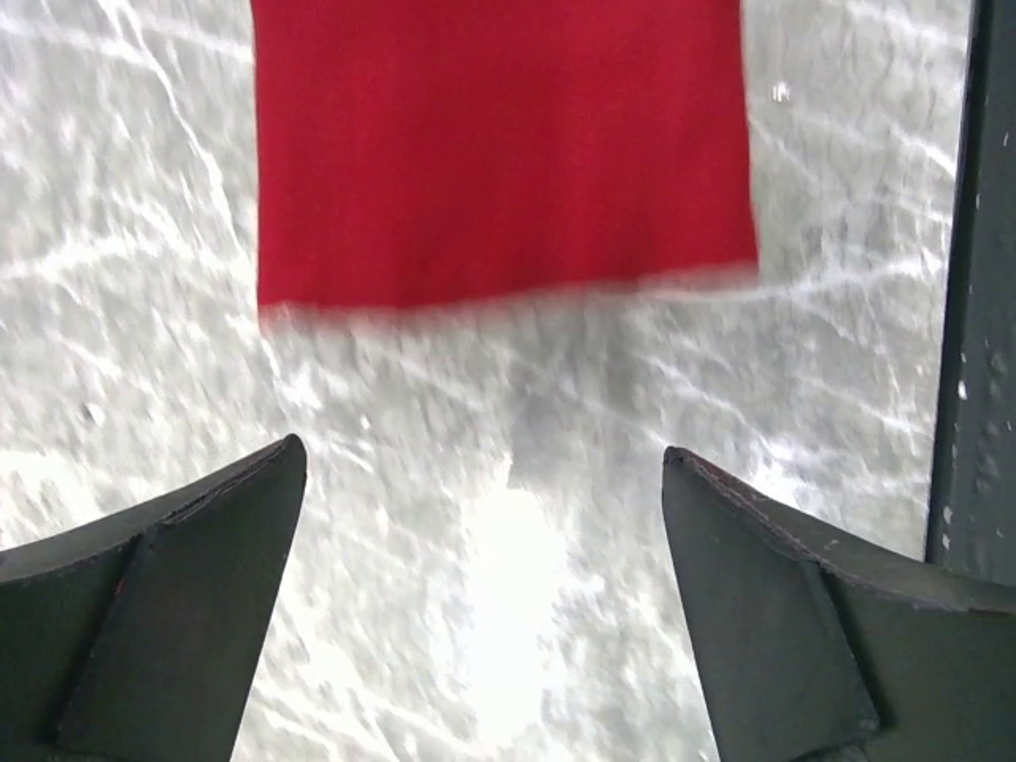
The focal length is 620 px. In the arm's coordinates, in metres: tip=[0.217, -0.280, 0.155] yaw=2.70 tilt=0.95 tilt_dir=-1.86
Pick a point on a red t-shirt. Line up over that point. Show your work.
Red t-shirt: at (464, 150)
Going straight down, the gripper lands at: (557, 440)
Gap right in the image: about -0.044 m
Gap up in the image: about 0.136 m
Image right, in the arm's axes = (cos(yaw), sin(yaw)) = (cos(2.70), sin(2.70)) = (-0.904, 0.427)
Image up, in the arm's axes = (-sin(yaw), cos(yaw)) = (-0.427, -0.904)
Move = gap right * image right + gap up * image up = -0.044 * (-0.904, 0.427) + 0.136 * (-0.427, -0.904) = (-0.018, -0.142) m
Target = tip + move = (0.217, -0.280) + (-0.018, -0.142) = (0.199, -0.422) m
Length of the move = sqrt((-0.018)^2 + (-0.142)^2) = 0.143 m
Already lined up (within 0.02 m)? 0.143 >= 0.02, so no
